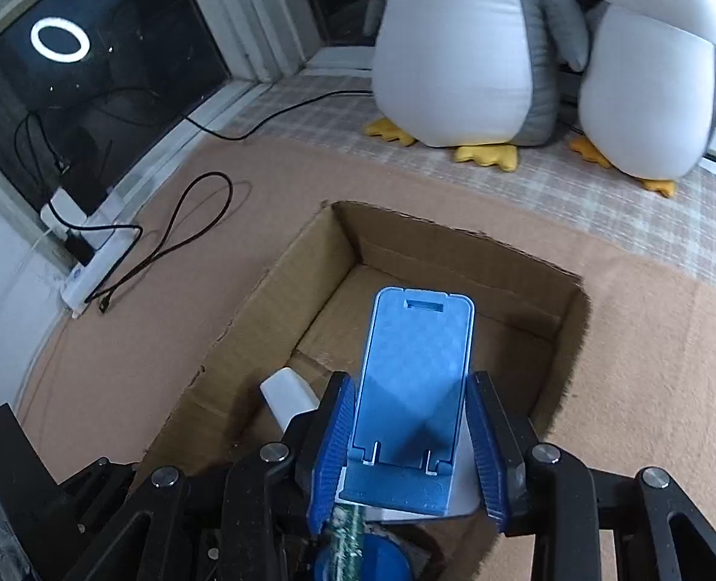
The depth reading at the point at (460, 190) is 11.6 inches.
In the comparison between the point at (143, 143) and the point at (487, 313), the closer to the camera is the point at (487, 313).
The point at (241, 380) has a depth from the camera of 8.8 inches.
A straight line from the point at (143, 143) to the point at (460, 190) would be 18.0 inches long.
